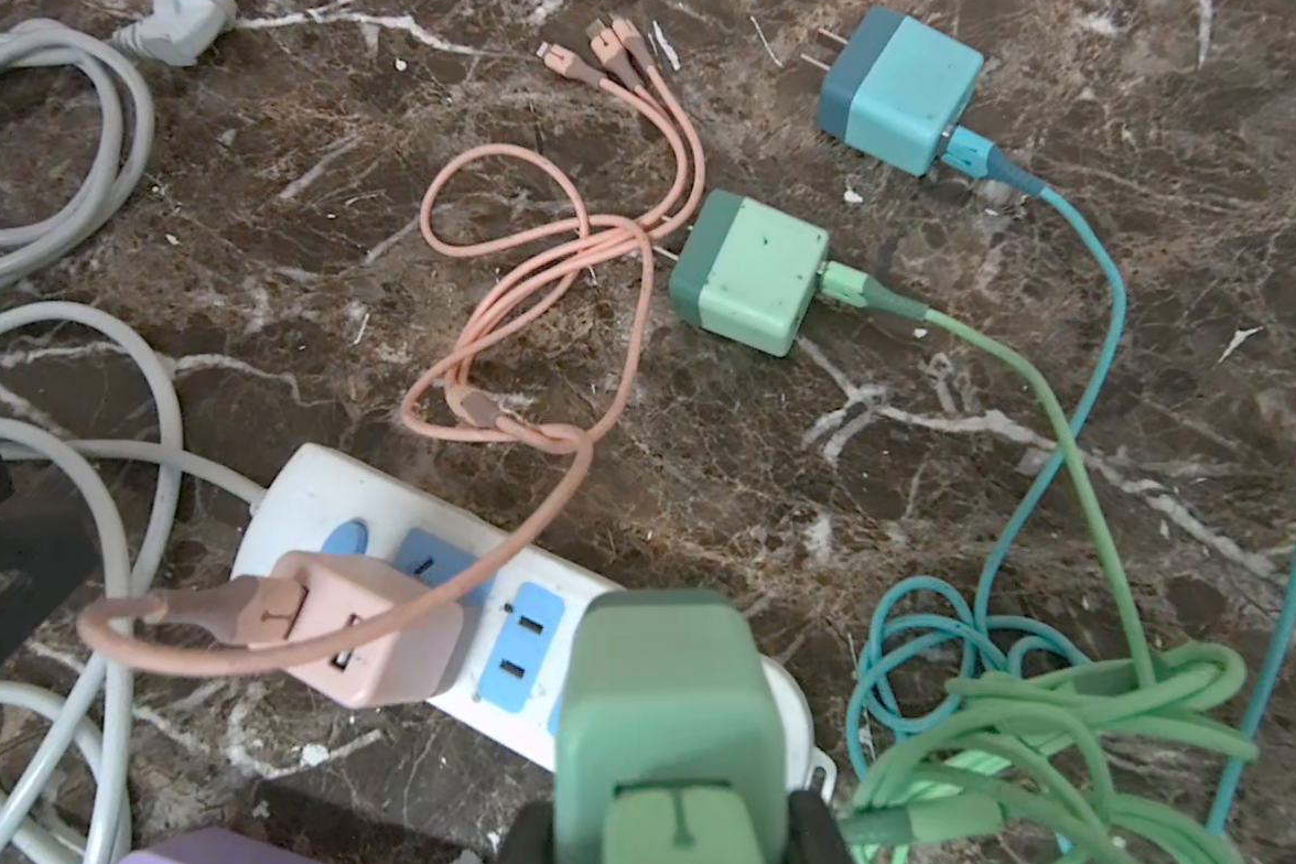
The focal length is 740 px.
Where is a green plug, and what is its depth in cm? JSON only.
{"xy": [667, 735], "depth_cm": 7.9}
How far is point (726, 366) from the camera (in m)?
0.27
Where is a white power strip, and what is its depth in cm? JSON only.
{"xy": [305, 493], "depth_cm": 24.4}
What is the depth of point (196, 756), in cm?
25.5
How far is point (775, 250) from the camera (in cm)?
25.0
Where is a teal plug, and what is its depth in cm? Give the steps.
Position in the image: (902, 90)
Opposite edges: (837, 58), (957, 122)
Span in the image = √((957 - 837)² + (122 - 58)²) = 136 px
Real span ≈ 4.7 cm
Distance from the camera = focal length · real span / span in the image = 740 · 4.7 / 136 = 25.6 cm
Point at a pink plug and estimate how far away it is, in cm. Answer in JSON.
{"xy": [375, 636], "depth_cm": 16.8}
